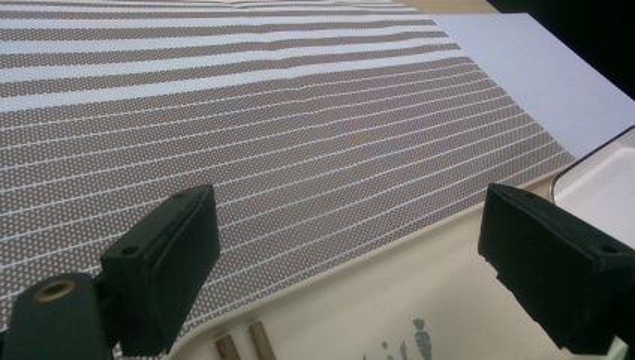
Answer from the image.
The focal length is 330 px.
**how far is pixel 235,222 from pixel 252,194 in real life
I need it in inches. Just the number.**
0.8

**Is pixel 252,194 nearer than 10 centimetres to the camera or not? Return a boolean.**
False

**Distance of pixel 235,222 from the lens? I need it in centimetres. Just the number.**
17.3

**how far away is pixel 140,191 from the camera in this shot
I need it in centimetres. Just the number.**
16.8

